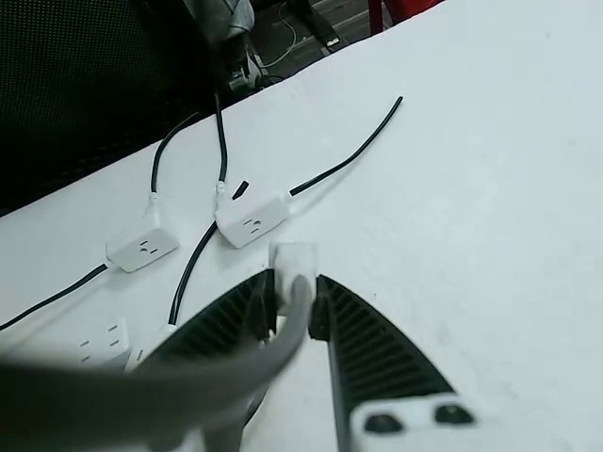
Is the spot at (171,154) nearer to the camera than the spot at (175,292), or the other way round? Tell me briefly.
Closer: the spot at (175,292)
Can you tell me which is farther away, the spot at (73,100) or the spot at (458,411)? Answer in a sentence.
It's the spot at (73,100).
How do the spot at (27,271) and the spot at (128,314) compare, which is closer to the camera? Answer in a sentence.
The spot at (128,314) is closer to the camera.
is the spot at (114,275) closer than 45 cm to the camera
yes
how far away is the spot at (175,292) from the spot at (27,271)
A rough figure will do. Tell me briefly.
Around 17 cm, point to point.
